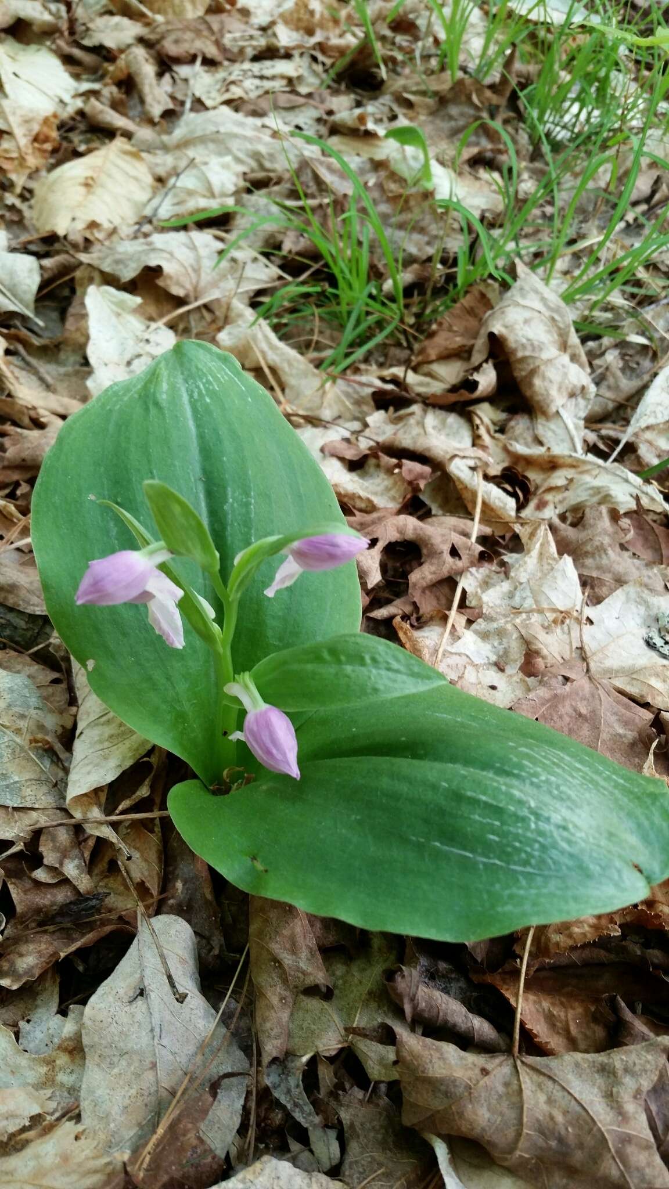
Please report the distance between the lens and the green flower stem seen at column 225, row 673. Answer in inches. Approximately 10.2 inches.
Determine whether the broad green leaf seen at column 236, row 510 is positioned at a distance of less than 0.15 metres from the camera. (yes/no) No.
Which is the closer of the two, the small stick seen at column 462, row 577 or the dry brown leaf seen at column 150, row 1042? The dry brown leaf.
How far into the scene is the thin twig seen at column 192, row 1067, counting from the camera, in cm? Approximately 24.7 centimetres.
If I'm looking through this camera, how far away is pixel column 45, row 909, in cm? Approximately 27.4 centimetres.
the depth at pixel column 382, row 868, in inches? Approximately 8.8 inches.
